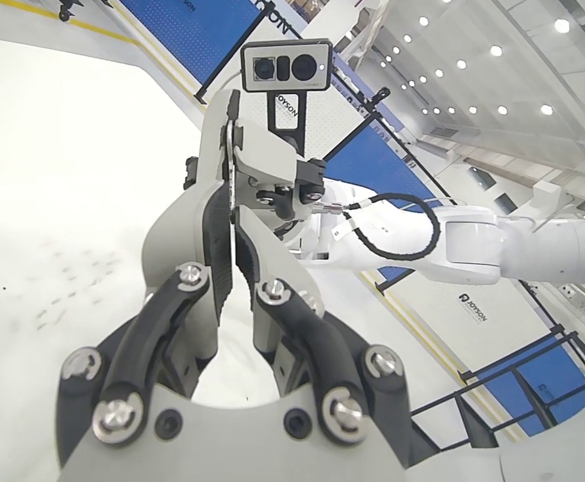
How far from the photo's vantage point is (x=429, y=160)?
238.38 inches

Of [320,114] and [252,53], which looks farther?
[320,114]

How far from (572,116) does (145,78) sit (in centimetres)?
662.5

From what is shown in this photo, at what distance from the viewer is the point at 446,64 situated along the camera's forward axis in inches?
234.59

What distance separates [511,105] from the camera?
18.846 feet

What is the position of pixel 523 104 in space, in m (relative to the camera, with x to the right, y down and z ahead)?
(4.014, -2.368, 5.528)

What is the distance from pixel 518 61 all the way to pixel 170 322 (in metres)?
6.61

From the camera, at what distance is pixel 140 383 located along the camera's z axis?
6.2cm

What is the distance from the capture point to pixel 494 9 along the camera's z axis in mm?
4401

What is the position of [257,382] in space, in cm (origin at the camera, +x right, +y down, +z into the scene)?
(-4.3, 17.3, 38.6)

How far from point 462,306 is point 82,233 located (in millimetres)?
3838

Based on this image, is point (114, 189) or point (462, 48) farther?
point (462, 48)

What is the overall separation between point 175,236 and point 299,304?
43 mm

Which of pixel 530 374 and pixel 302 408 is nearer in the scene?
pixel 302 408

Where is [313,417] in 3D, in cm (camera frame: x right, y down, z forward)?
(0.4, 3.6, 6.6)

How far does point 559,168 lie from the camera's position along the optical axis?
554.7 cm

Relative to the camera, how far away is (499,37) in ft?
15.52

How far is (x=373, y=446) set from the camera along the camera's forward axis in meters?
0.07

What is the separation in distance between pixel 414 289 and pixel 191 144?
332.5 centimetres

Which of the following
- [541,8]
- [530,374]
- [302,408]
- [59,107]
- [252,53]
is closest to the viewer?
[302,408]

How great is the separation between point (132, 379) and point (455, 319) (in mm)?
3994

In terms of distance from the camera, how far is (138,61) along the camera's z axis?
91.41 inches

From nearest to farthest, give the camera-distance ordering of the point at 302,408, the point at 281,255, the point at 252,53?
the point at 302,408 → the point at 281,255 → the point at 252,53
